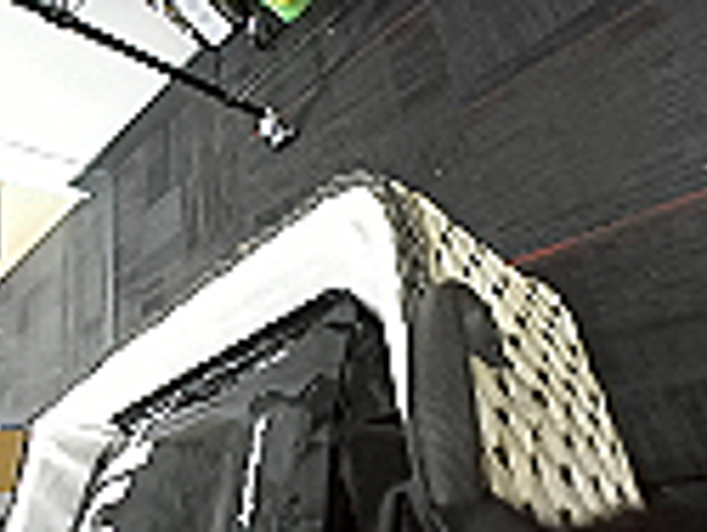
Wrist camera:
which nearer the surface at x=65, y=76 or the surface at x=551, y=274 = surface at x=551, y=274
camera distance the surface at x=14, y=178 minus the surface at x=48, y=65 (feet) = 1.4
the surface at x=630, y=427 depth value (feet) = 2.3
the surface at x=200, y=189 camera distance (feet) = 5.1
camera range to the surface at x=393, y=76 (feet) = 3.6
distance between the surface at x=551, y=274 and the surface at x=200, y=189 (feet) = 3.7
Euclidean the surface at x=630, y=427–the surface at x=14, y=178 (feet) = 7.1
